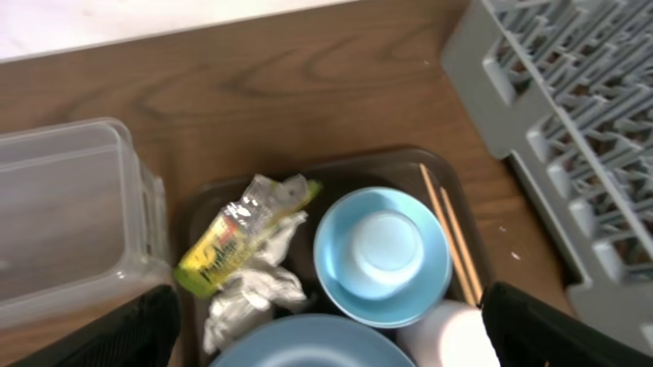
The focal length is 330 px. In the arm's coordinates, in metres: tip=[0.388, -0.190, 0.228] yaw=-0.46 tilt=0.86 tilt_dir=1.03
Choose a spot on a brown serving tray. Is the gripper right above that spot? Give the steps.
Brown serving tray: at (389, 168)
Spot straight below the gripper: (305, 315)
Offset right in the picture ≈ 0.088 m
Offset up in the picture ≈ 0.155 m
Picture right, in the arm's axes = (cos(yaw), sin(yaw)) = (cos(-0.46), sin(-0.46)) = (0.896, -0.444)
Picture up, in the arm's axes = (-sin(yaw), cos(yaw)) = (0.444, 0.896)
Move = offset right · picture right + offset up · picture up = 0.088 · (0.896, -0.444) + 0.155 · (0.444, 0.896) = (0.148, 0.100) m
Target = tip + move = (0.388, -0.190) + (0.148, 0.100) = (0.536, -0.090) m
Length of the move = √(0.148² + 0.100²) = 0.179 m
Lined up (within 0.02 m)? 0.179 ≥ 0.02, so no
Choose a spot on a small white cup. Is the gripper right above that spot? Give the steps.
Small white cup: at (382, 258)
Spot straight below the gripper: (305, 315)
Offset right in the picture ≈ 0.054 m
Offset up in the picture ≈ 0.040 m
Picture right, in the arm's axes = (cos(yaw), sin(yaw)) = (cos(-0.46), sin(-0.46)) = (0.896, -0.444)
Picture up, in the arm's axes = (-sin(yaw), cos(yaw)) = (0.444, 0.896)
Move = offset right · picture right + offset up · picture up = 0.054 · (0.896, -0.444) + 0.040 · (0.444, 0.896) = (0.066, 0.012) m
Target = tip + move = (0.388, -0.190) + (0.066, 0.012) = (0.454, -0.178) m
Length of the move = √(0.066² + 0.012²) = 0.067 m
Lined up (within 0.02 m)? 0.067 ≥ 0.02, so no
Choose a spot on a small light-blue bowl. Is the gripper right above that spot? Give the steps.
Small light-blue bowl: at (393, 312)
Spot straight below the gripper: (305, 315)
Offset right in the picture ≈ 0.072 m
Offset up in the picture ≈ 0.003 m
Picture right, in the arm's axes = (cos(yaw), sin(yaw)) = (cos(-0.46), sin(-0.46)) = (0.896, -0.444)
Picture up, in the arm's axes = (-sin(yaw), cos(yaw)) = (0.444, 0.896)
Move = offset right · picture right + offset up · picture up = 0.072 · (0.896, -0.444) + 0.003 · (0.444, 0.896) = (0.066, -0.029) m
Target = tip + move = (0.388, -0.190) + (0.066, -0.029) = (0.454, -0.219) m
Length of the move = √(0.066² + (-0.029)²) = 0.072 m
Lined up (within 0.02 m)? 0.072 ≥ 0.02, so no
